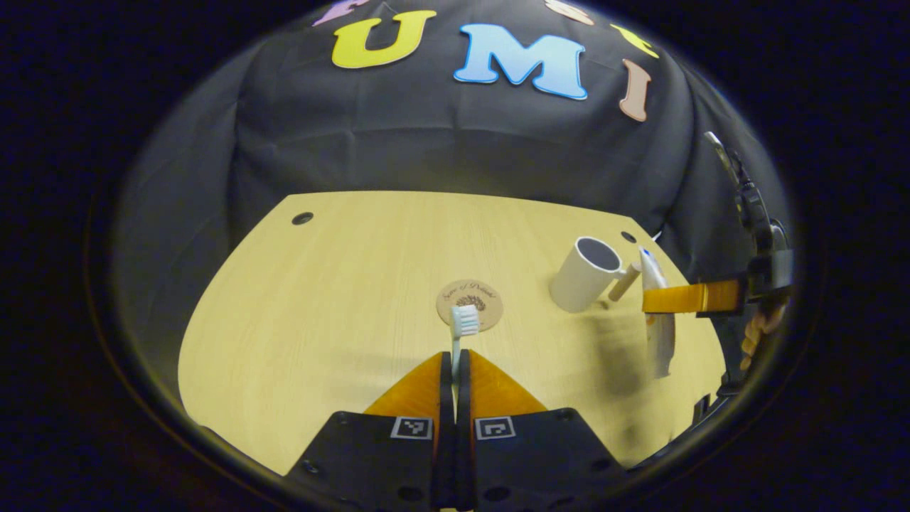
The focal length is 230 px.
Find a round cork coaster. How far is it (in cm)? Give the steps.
Pixel: (466, 292)
Opposite edges: (437, 297), (503, 310)
Size in pixels = √((503 − 437)² + (310 − 297)²) = 67 px
True size ≈ 10.1 cm
Distance from the camera = focal length × true size ÷ size in pixels = 230 × 10.1 ÷ 67 = 34.7 cm
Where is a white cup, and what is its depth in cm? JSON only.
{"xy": [592, 265], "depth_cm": 27.9}
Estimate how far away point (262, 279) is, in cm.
31.6
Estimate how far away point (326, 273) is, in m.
0.350
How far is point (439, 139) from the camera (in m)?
0.583
